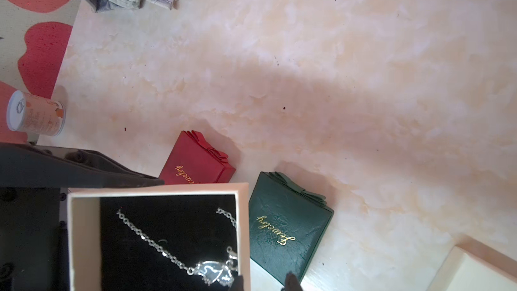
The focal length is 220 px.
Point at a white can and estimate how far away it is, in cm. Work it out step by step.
Pixel: (34, 118)
Endpoints: (32, 133), (39, 96)
Span in the image = √((39 - 32)² + (133 - 96)²) = 38 px
True span ≈ 7.1 cm
Depth = focal length × true span / span in the image = 220 × 7.1 / 38 = 41.1 cm
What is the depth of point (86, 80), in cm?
44.0
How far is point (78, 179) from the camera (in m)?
0.113
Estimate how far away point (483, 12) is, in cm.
19.6
